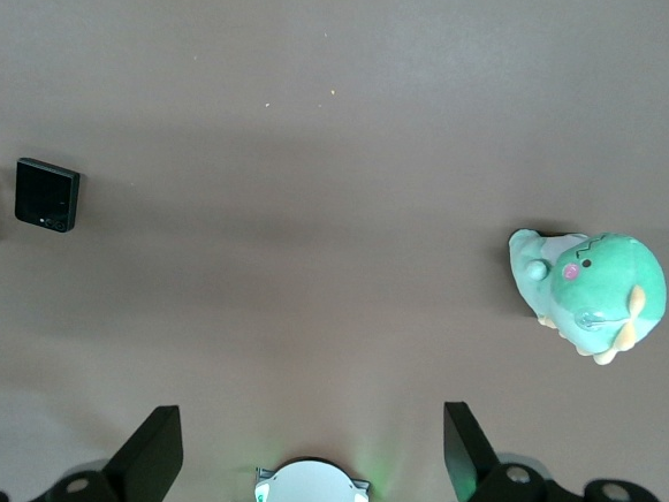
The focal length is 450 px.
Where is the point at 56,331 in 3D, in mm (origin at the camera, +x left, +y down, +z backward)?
(412, 119, -665)

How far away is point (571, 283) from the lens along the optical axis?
1.446 feet

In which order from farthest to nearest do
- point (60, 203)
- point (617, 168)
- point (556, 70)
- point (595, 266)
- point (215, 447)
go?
point (215, 447) → point (60, 203) → point (617, 168) → point (556, 70) → point (595, 266)

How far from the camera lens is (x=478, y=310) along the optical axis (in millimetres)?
617

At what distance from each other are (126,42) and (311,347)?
458 mm

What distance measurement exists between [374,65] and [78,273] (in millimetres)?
490

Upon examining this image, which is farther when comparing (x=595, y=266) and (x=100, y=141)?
(x=100, y=141)

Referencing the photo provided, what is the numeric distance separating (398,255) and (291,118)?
223mm

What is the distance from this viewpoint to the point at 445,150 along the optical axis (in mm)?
545

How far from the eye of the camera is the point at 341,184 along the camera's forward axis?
22.31 inches

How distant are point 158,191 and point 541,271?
0.480 metres

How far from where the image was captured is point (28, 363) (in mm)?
688

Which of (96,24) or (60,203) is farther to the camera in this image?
(60,203)

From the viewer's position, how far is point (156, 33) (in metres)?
0.517

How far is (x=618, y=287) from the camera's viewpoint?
1.355ft

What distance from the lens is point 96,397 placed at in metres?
0.705

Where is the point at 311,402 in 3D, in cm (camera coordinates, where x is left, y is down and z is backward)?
(3.5, 23.3, -68.5)

